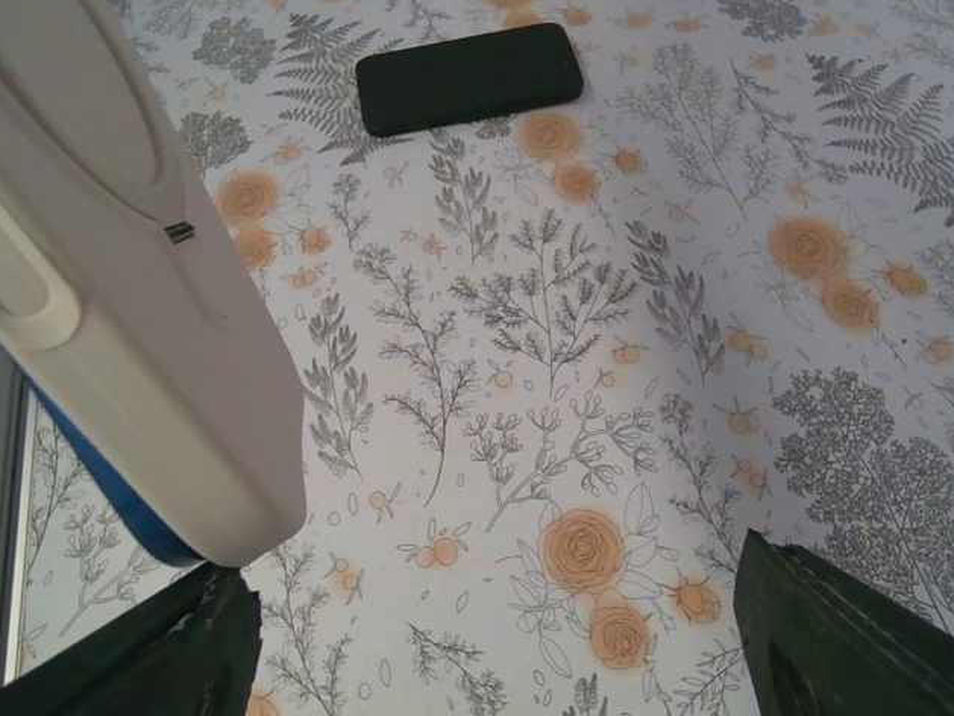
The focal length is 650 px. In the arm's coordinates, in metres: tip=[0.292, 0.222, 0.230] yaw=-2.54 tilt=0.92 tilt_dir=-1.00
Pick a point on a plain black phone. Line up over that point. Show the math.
Plain black phone: at (452, 82)
Going straight down, the gripper lands at: (499, 659)
Offset right in the picture ~ -0.034 m
Offset up in the picture ~ 0.346 m
Picture right, in the arm's axes = (cos(yaw), sin(yaw)) = (cos(-2.54), sin(-2.54)) = (-0.824, -0.566)
Picture up, in the arm's axes = (-sin(yaw), cos(yaw)) = (0.566, -0.824)
Move = offset right * picture right + offset up * picture up = -0.034 * (-0.824, -0.566) + 0.346 * (0.566, -0.824) = (0.224, -0.266) m
Target = tip + move = (0.292, 0.222) + (0.224, -0.266) = (0.516, -0.044) m
Distance to move = sqrt(0.224**2 + (-0.266)**2) = 0.348 m
Lined up already (within 0.02 m)? 0.348 >= 0.02, so no
